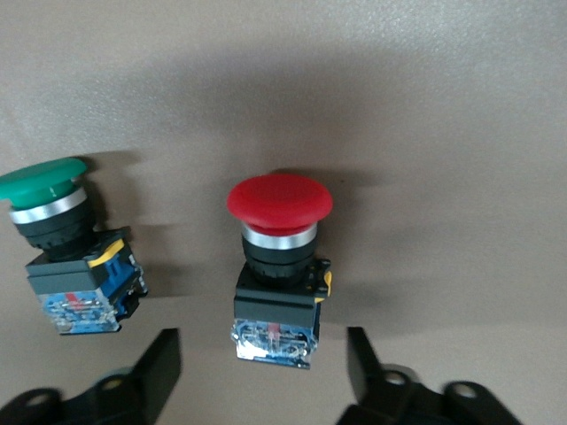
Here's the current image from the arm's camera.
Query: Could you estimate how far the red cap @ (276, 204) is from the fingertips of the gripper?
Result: Approximately 7 cm
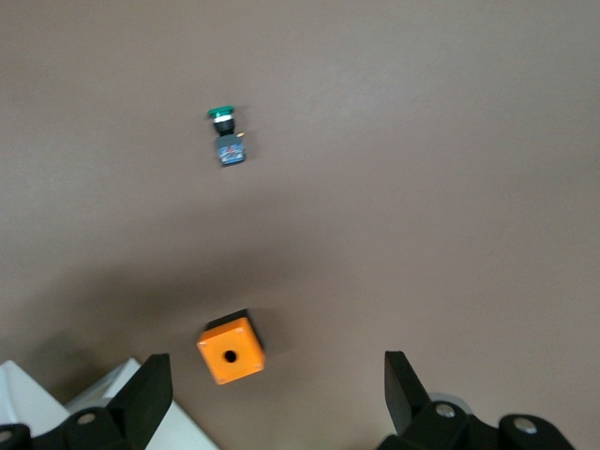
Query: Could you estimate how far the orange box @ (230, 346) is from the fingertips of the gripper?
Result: Approximately 41 cm
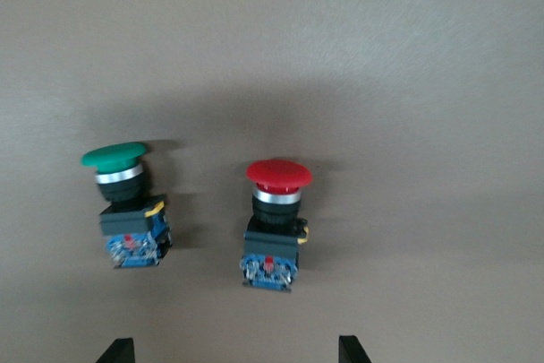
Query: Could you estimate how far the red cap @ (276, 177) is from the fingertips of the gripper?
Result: Approximately 9 cm
